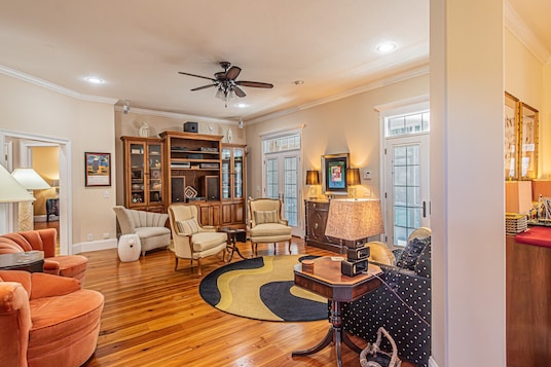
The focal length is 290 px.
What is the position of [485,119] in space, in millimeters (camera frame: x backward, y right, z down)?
(-1610, 1192, -360)

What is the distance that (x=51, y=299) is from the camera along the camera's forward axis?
2.36 meters

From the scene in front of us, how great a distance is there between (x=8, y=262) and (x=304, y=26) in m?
3.40

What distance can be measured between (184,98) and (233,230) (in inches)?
110

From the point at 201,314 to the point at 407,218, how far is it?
3281 millimetres

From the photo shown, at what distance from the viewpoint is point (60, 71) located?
436 centimetres

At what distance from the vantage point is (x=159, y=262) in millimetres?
4932

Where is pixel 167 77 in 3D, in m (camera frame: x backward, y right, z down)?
(-4.58, -1.65, -1.62)

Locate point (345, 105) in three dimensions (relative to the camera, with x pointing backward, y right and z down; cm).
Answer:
(-541, 132, -145)

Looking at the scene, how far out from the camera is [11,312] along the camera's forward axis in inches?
70.2

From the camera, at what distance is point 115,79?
4.70 m

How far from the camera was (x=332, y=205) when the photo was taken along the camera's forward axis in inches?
79.8

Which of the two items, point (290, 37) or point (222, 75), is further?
point (222, 75)

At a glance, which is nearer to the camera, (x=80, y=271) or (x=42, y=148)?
(x=80, y=271)

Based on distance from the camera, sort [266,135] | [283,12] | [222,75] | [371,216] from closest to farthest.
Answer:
1. [371,216]
2. [283,12]
3. [222,75]
4. [266,135]

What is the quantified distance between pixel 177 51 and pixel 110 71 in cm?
137

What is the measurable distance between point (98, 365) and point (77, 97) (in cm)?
486

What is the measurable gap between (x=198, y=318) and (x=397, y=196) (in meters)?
3.39

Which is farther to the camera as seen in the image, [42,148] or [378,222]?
[42,148]

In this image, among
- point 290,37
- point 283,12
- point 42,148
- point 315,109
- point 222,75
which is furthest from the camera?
point 42,148

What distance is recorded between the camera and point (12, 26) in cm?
309

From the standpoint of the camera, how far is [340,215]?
1927 mm

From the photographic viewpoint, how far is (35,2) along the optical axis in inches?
105
